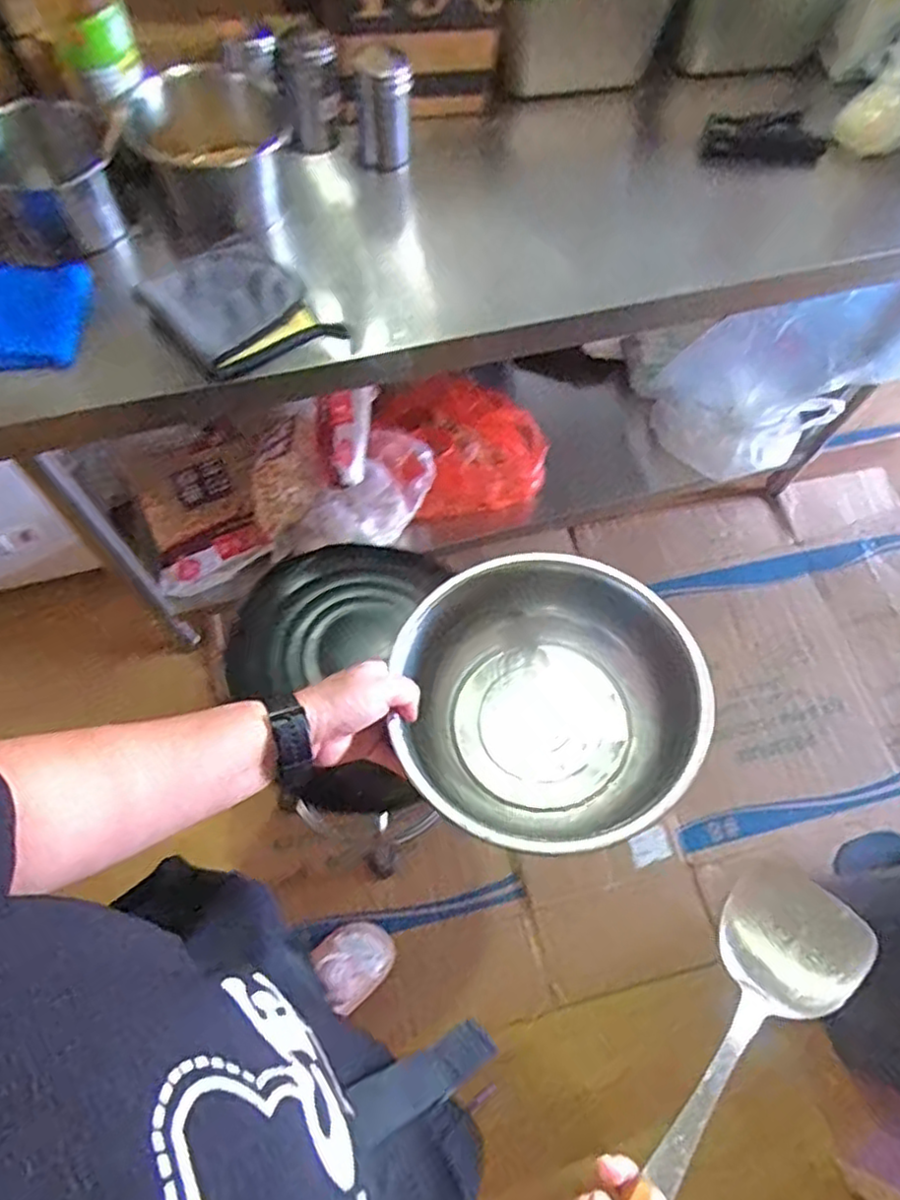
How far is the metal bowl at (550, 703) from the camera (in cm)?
52.2
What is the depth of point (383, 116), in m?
0.791
